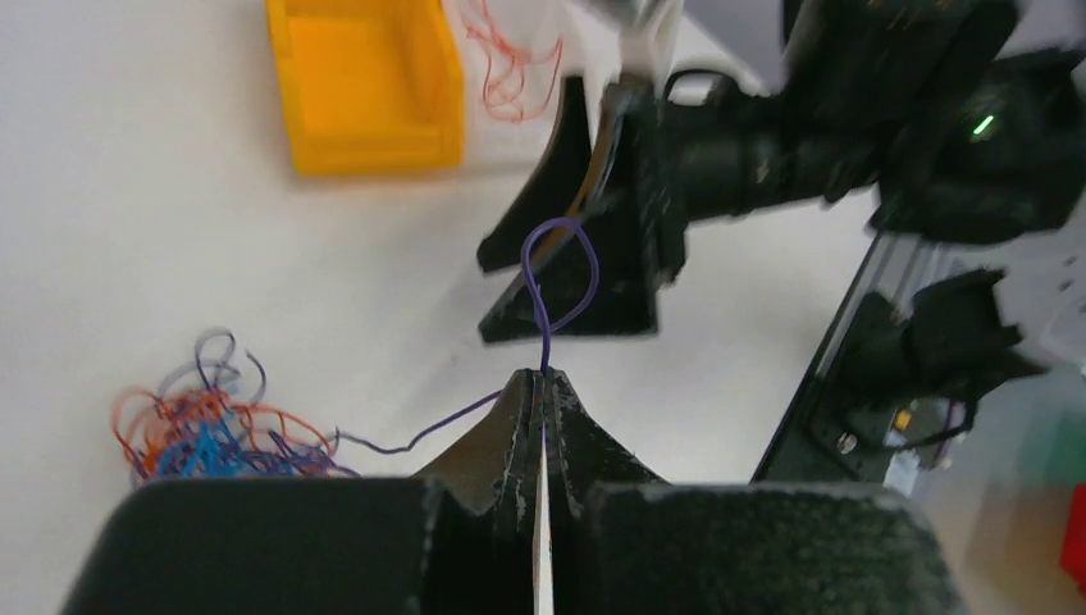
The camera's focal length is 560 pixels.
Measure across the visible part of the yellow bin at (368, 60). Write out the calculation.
Actual size ≈ 12.1 cm
Edges: (280, 87), (463, 79)
Size in pixels = √((463 − 280)² + (87 − 79)²) = 183 px
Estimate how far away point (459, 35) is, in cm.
49.8
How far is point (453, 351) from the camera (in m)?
0.392
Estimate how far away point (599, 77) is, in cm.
53.7
